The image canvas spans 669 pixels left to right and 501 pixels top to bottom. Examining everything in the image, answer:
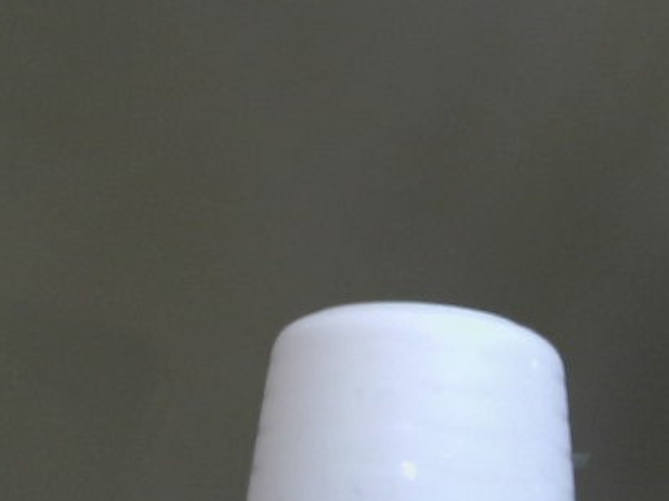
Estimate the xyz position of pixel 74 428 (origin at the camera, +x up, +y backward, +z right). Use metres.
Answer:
(-0.060, -0.258, -0.088)

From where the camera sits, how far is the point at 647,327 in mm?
288

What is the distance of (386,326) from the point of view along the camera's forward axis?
11.1 centimetres

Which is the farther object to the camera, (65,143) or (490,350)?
(65,143)

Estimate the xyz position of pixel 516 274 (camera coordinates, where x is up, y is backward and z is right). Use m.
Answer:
(-0.009, -0.276, 0.067)

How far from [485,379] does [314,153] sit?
0.529ft

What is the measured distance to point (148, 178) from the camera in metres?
0.250

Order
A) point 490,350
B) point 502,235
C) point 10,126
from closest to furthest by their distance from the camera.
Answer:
1. point 490,350
2. point 10,126
3. point 502,235

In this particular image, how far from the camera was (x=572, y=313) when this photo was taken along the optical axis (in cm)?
28.2

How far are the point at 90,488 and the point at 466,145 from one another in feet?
0.578

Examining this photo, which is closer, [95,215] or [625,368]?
[95,215]

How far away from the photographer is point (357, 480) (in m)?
0.099

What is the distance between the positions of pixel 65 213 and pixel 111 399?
6.5cm

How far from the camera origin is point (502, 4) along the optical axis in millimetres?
262

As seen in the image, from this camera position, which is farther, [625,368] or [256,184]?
[625,368]

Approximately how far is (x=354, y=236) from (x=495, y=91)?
7.2 centimetres

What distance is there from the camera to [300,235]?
0.858 ft

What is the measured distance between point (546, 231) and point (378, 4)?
0.101 m

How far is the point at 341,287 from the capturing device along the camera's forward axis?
0.267m

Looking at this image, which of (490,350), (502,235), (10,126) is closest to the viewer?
(490,350)

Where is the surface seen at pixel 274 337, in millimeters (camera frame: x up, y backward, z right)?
(-30, -265, -21)

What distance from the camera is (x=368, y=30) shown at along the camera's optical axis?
25.5 centimetres

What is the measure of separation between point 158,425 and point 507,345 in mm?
179
